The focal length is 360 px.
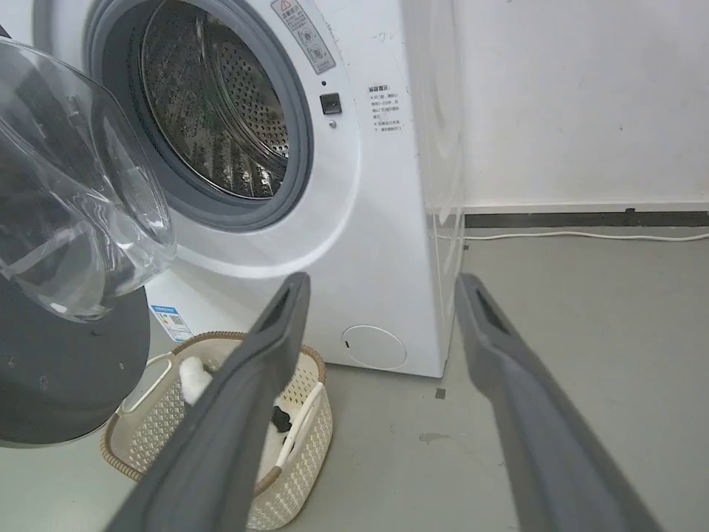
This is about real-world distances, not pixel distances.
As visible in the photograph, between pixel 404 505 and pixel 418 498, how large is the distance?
21mm

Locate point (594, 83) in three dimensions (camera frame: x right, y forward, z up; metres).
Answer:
(0.502, 0.718, 0.384)

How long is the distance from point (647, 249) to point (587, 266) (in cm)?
15.0

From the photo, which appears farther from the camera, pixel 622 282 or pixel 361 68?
pixel 622 282

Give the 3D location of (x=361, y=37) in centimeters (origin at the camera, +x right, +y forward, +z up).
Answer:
(0.6, 34.0, 21.8)

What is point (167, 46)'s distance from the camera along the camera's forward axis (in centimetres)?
55.8

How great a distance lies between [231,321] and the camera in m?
0.70

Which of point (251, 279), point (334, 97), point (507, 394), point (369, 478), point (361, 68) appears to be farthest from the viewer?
point (251, 279)

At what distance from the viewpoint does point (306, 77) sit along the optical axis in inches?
15.76

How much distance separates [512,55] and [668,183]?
46.5 centimetres

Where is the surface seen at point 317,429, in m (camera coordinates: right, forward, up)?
(-0.051, 0.500, -0.225)

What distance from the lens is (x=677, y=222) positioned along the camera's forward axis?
2.655 feet

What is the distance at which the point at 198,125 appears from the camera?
64.6cm

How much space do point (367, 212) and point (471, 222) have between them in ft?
2.04

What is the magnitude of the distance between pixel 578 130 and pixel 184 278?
884 millimetres

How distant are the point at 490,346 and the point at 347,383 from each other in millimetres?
633

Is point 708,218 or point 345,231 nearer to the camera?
point 345,231

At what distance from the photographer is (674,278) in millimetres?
702

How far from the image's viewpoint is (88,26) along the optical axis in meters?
0.45

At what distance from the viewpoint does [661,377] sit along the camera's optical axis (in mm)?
548

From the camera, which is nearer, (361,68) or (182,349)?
(361,68)

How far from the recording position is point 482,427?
0.56 m

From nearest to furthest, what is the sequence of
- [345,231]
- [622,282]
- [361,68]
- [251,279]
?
1. [361,68]
2. [345,231]
3. [251,279]
4. [622,282]
